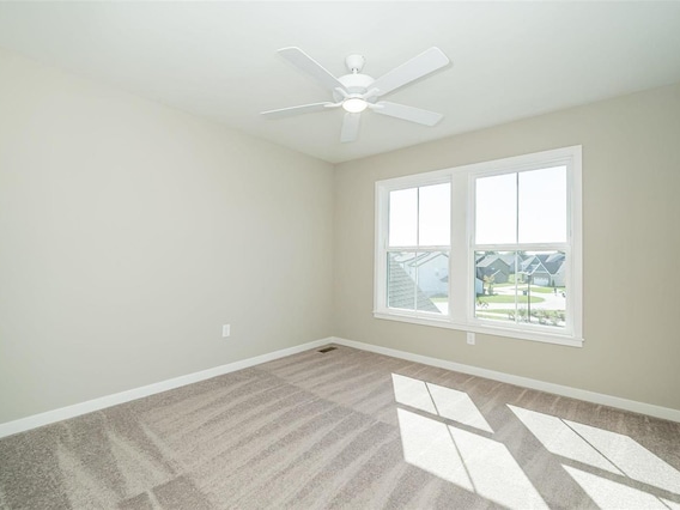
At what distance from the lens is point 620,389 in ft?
9.05

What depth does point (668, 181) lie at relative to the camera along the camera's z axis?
102 inches

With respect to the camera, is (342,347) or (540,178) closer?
(540,178)

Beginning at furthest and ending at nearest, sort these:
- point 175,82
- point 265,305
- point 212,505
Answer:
1. point 265,305
2. point 175,82
3. point 212,505

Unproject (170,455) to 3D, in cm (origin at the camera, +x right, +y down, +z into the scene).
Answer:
(-103, 122, 205)

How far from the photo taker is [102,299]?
2.72m

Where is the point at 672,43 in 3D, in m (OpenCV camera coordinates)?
(2.12, -1.35, 2.14)

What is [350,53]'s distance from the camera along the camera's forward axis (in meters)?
2.27

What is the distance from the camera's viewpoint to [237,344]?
3686mm

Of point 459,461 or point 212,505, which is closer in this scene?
point 212,505

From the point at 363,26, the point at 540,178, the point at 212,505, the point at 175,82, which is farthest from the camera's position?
the point at 540,178

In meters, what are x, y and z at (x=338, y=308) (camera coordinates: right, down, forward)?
(-0.02, 0.76, 4.82)

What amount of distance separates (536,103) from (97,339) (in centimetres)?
419

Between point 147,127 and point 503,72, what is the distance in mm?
2966

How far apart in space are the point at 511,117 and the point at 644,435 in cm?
278

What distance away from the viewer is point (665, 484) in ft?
6.02

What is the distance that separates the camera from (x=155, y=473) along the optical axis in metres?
1.89

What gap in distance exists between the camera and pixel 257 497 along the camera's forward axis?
1.71 metres

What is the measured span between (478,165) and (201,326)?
3.31m

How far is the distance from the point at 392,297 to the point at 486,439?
87.9 inches

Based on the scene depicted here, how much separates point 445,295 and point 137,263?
3141 millimetres

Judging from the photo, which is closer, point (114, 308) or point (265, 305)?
point (114, 308)

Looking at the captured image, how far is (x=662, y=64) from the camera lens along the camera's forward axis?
2350mm
